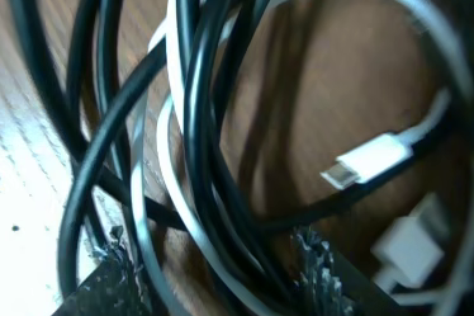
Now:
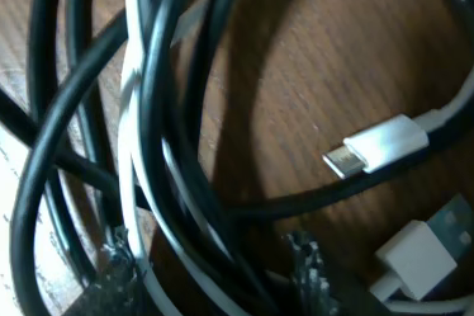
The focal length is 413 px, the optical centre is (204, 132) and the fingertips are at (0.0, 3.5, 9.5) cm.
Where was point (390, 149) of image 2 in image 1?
[378, 162]
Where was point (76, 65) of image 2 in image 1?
[109, 101]
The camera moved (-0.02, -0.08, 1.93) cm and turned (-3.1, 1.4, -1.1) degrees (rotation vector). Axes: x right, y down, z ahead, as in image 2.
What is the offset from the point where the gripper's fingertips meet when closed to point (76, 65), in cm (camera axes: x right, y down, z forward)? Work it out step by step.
In image 1: (109, 101)
Lens distortion: small
Without the rotation = (109, 101) rotated by (3.1, -1.4, 1.1) degrees = (99, 76)
Parallax in x = 99 - 76 = 23 px
Pixels from centre = 99 - 204 = -105 px
Depth = (focal length * move right - pixels from centre * move ahead) / parallax = (413 * (-0.02) - (-105) * 1.93) / 23 = (-8.26 - (-202.65)) / 23 = 194.39 / 23 = 8.5 cm
Right of the camera = (x - centre x) * depth / focal length = (76 - 204) * 8.5 / 413 = -2.6 cm
Down from the camera = (y - centre y) * depth / focal length = (65 - 132) * 8.5 / 413 = -1.4 cm
From the fingertips = (right, down, depth) - fingertips = (-2.6, -1.4, 8.5) - (0.0, 3.5, 9.5) = (-2.6, -4.9, -1.0) cm
Is that point where the fingertips would close? no
